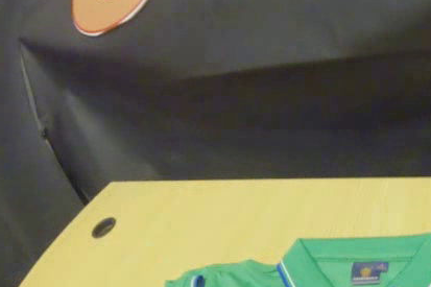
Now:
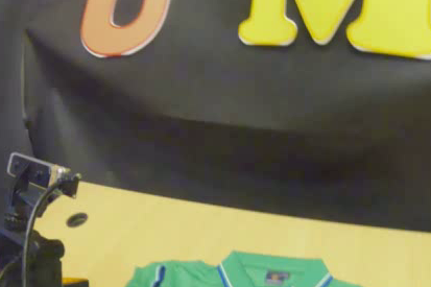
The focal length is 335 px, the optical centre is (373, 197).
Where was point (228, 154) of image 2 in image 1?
[276, 109]
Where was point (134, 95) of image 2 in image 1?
[146, 63]
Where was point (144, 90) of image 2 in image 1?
[156, 54]
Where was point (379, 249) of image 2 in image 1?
out of view
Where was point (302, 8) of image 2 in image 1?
out of view
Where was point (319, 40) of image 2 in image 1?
out of view
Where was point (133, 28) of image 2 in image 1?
out of view
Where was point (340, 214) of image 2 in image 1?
out of view
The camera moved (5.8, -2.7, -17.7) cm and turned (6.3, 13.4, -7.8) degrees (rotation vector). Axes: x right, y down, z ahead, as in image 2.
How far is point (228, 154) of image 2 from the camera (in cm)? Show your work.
In image 1: (276, 109)
Lens distortion: too large to triangulate
Depth: about 60.9 cm
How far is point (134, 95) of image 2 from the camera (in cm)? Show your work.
In image 1: (146, 63)
Lens distortion: too large to triangulate
Depth: about 53.5 cm
